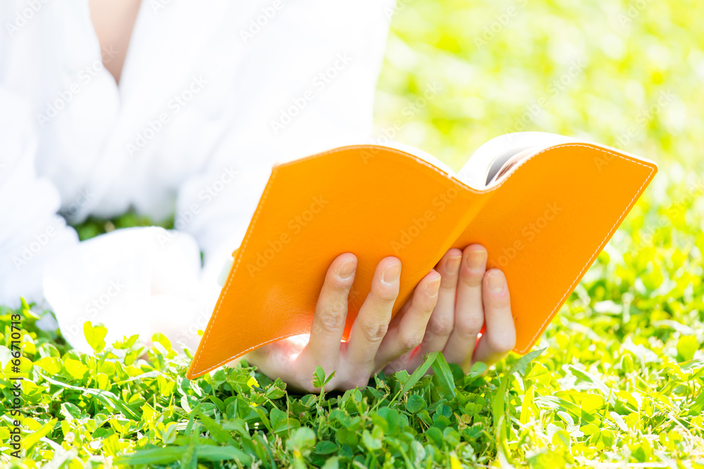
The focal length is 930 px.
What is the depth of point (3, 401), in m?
0.490
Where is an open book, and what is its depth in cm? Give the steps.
Location: (419, 227)
Edge pixels: (229, 273), (651, 178)
Size in pixels = √((651 − 229)² + (273 − 178)²) = 433 px
Actual size ≈ 22.0 cm
Depth = focal length × actual size / size in pixels = 930 × 22.0 / 433 = 47.3 cm
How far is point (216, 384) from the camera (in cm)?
50.2
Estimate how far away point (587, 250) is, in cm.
50.9
